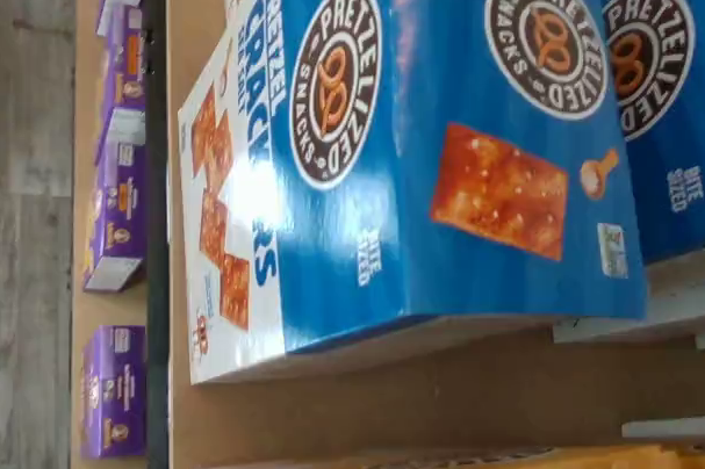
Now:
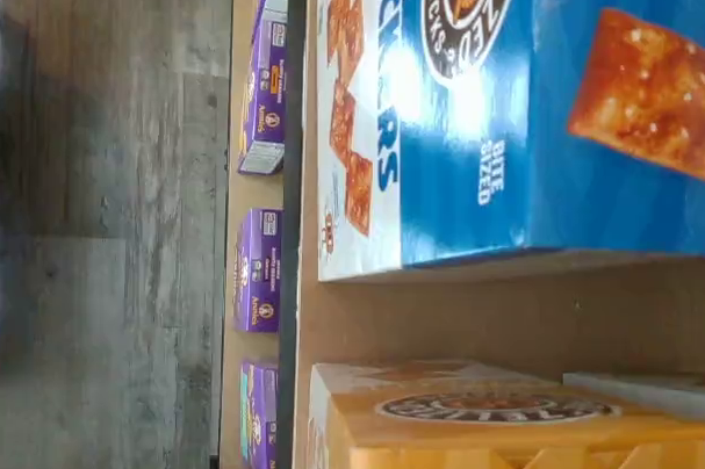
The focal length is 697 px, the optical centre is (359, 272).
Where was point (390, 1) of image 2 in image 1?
[258, 120]
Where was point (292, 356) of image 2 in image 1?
[164, 468]
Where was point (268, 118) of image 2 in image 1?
[117, 234]
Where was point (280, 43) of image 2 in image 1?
[128, 162]
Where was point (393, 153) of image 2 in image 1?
[270, 251]
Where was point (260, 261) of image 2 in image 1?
[112, 380]
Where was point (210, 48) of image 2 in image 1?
[50, 169]
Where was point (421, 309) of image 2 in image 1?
[294, 405]
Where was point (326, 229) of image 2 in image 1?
[199, 331]
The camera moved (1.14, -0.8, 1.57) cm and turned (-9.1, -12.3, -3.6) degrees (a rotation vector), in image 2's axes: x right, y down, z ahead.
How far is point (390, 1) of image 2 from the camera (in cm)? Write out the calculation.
Match in image 1: (258, 120)
Lens distortion: small
Corrected for the turn = (258, 120) rotated by (9.1, 12.3, 3.6) degrees = (421, -2)
Disparity in x = 421 - 390 = 31 px
Pixels from centre = 421 - 359 = 62 px
Depth = (focal length * move right - pixels from centre * move ahead) / disparity = (697 * 1.14 - 62 * 1.57) / 31 = (794.58 - 97.34) / 31 = 697.24 / 31 = 22.5 cm
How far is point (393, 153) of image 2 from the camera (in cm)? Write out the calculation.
Match in image 1: (270, 251)
Lens distortion: small
Corrected for the turn = (270, 251) rotated by (9.1, 12.3, 3.6) degrees = (425, 138)
Disparity in x = 425 - 393 = 32 px
Pixels from centre = 425 - 359 = 66 px
Depth = (focal length * move right - pixels from centre * move ahead) / disparity = (697 * 1.14 - 66 * 1.57) / 32 = (794.58 - 103.62) / 32 = 690.96 / 32 = 21.6 cm
